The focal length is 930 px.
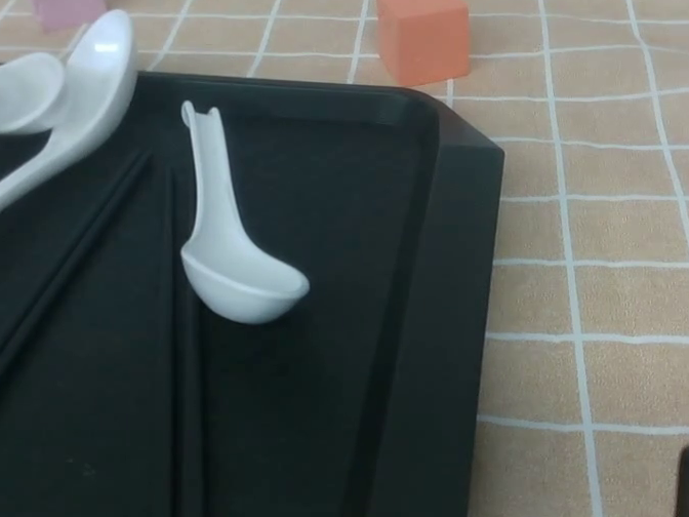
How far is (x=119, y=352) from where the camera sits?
334 mm

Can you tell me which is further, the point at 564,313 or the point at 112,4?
the point at 112,4

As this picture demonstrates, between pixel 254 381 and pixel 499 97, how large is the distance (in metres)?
0.22

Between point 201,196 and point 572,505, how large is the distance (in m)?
0.19

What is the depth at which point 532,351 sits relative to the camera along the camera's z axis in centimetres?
32.5

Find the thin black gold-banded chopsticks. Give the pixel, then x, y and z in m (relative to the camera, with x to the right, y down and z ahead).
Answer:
[194,400], at (-0.049, 0.047, 0.311)

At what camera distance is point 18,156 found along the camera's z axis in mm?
432

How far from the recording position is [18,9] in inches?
23.44

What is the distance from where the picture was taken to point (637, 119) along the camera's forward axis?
1.436 feet

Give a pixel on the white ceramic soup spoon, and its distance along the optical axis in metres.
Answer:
(230, 252), 0.347 metres

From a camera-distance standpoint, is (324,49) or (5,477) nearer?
(5,477)

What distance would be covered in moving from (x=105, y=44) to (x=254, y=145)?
0.08m

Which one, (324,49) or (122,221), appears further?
(324,49)

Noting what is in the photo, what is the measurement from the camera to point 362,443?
292 mm

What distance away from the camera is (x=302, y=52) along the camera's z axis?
1.721 ft

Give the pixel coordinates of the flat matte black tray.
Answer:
[427,335]

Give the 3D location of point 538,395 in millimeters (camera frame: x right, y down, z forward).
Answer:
(66, 46, 309)

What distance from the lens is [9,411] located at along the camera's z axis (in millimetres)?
318

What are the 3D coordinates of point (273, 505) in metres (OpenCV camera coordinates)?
(-0.021, 0.073, 0.279)

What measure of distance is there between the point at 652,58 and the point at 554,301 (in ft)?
0.66
